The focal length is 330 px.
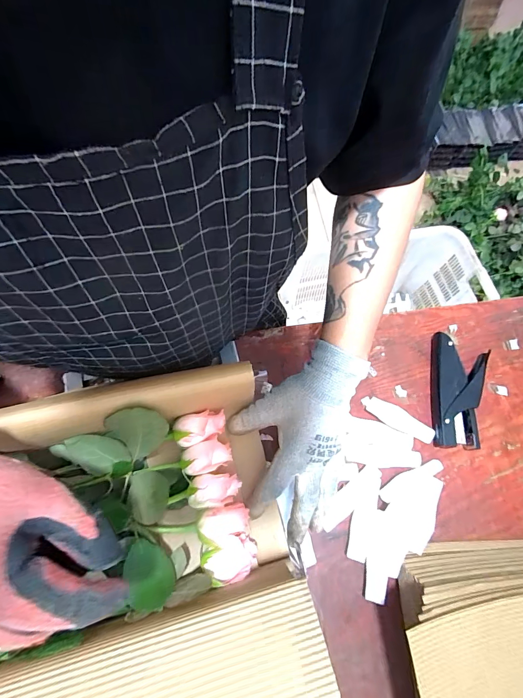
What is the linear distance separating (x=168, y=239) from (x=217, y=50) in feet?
0.27

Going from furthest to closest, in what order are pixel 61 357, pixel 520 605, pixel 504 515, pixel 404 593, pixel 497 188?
pixel 497 188 → pixel 504 515 → pixel 404 593 → pixel 520 605 → pixel 61 357

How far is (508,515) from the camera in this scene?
40.6 cm

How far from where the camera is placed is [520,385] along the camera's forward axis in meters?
0.47

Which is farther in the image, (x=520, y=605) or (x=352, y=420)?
(x=352, y=420)

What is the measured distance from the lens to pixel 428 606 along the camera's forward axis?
297 mm

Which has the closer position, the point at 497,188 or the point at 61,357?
the point at 61,357

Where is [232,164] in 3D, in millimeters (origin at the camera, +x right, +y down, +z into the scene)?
(-13, -87, 157)

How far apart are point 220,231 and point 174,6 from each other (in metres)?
0.09

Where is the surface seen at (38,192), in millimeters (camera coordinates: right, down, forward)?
(-95, -66, 141)

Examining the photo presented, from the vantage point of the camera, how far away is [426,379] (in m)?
0.47

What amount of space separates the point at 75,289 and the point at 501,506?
512 millimetres

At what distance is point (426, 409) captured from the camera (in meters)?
0.45

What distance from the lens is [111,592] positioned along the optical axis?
7.32 inches

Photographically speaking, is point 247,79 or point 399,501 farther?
point 399,501

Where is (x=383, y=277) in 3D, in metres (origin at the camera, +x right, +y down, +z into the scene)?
(0.111, -0.065, 0.304)

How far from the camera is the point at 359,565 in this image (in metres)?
0.38

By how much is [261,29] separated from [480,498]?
1.636ft

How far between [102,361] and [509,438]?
499 millimetres

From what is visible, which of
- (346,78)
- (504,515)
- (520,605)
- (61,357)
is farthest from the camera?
(504,515)

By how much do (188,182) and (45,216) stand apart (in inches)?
2.69

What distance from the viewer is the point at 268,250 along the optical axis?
0.713 ft

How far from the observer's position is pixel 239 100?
0.14 m
